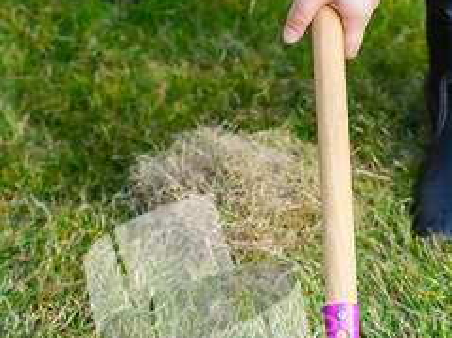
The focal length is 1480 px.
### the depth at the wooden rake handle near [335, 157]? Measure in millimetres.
1476 millimetres

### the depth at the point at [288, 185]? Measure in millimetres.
1895 millimetres

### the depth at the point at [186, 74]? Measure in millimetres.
2118 millimetres

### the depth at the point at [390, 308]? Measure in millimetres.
1751 millimetres

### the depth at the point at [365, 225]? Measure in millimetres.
1860 millimetres

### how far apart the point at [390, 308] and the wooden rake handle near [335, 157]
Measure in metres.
0.321 metres

